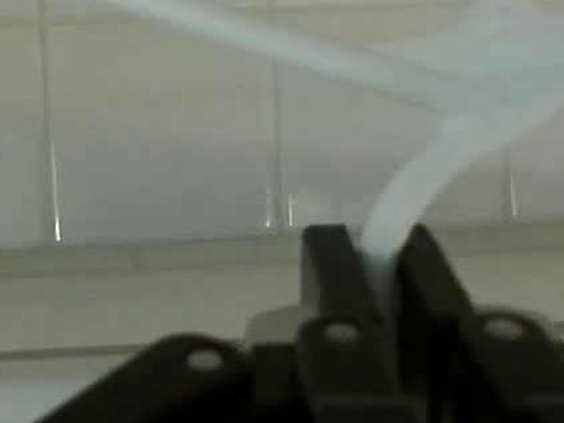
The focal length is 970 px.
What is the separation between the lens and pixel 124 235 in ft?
1.555

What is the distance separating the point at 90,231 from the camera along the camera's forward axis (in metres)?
0.472

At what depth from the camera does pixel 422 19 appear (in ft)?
1.600

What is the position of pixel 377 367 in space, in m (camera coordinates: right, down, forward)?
(0.011, 0.019, 0.120)

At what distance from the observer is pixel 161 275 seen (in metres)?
0.465

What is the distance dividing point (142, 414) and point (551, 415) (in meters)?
0.043

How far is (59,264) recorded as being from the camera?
471 mm

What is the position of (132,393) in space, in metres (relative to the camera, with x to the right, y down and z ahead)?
(-0.017, 0.021, 0.112)

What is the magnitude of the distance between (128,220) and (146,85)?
67 millimetres

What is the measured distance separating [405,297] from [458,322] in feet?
0.066

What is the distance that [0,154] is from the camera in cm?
46.6

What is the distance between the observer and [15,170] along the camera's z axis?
1.532 ft

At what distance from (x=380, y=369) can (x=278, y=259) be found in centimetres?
36.4

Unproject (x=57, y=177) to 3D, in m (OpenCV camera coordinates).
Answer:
(-0.110, -0.017, 0.469)

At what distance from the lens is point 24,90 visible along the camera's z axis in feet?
1.530

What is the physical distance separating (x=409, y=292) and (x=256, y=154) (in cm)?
33.5

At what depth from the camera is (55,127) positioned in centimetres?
46.8

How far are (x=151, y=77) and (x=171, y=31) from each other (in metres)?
0.025
